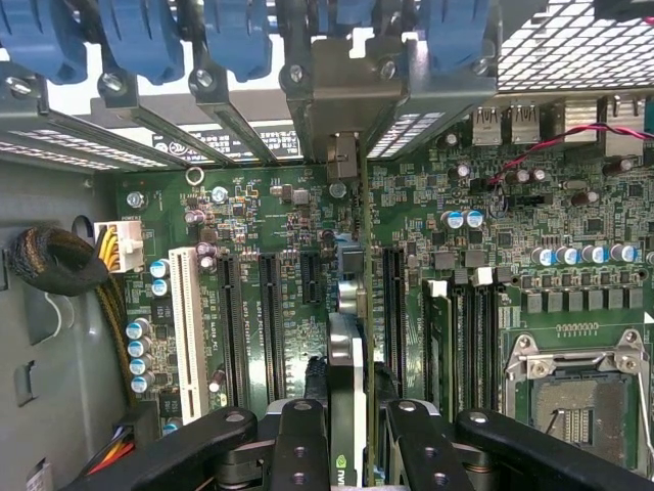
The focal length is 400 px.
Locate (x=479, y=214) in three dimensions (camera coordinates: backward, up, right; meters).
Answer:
(-0.192, 0.017, 0.073)

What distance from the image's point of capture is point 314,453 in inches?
3.21

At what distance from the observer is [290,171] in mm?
198

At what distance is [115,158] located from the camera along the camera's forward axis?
155 millimetres

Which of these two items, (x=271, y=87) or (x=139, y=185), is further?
(x=139, y=185)

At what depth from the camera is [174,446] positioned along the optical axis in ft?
0.28

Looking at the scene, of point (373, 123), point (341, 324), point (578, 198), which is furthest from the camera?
point (578, 198)

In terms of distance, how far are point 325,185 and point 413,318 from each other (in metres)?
0.08

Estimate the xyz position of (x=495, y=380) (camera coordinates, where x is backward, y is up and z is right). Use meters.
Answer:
(-0.204, -0.066, 0.086)

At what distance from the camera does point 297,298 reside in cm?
20.3

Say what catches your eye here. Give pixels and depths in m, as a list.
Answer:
- open processor socket (577, 400): 0.207 m
- gpu (347, 349): 0.128 m
- motherboard (257, 215): 0.199 m

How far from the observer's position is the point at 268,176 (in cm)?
19.8

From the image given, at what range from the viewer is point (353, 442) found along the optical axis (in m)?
0.13

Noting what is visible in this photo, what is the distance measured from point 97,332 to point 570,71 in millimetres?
225

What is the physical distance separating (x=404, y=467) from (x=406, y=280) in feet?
0.43

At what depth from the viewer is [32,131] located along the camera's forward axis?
0.338 feet

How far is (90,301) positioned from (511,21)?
0.20 m

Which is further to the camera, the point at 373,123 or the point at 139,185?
the point at 139,185
